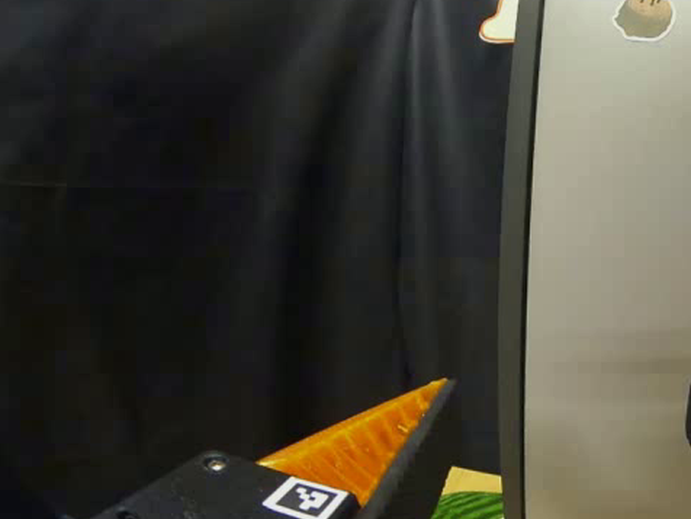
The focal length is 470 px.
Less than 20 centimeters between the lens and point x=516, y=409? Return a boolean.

False

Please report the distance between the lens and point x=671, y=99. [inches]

7.5 inches

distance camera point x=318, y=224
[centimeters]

79.1 centimeters

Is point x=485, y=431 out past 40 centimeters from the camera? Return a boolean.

True

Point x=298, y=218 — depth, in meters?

0.756 meters

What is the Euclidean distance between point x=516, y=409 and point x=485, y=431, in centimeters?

71.4 centimeters

